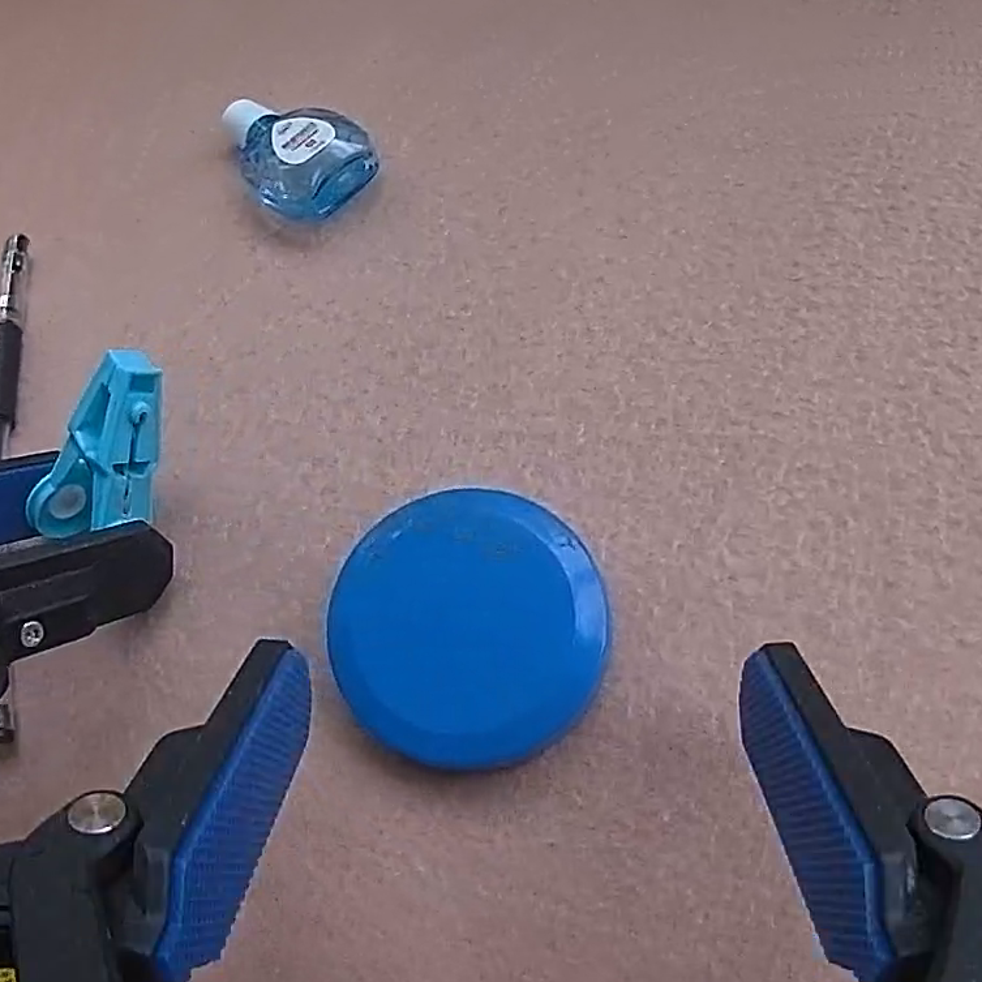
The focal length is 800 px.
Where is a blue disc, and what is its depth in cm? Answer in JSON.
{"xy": [470, 621], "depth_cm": 13.1}
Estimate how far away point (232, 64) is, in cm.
23.1
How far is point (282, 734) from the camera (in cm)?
10.0
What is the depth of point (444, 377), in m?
0.167
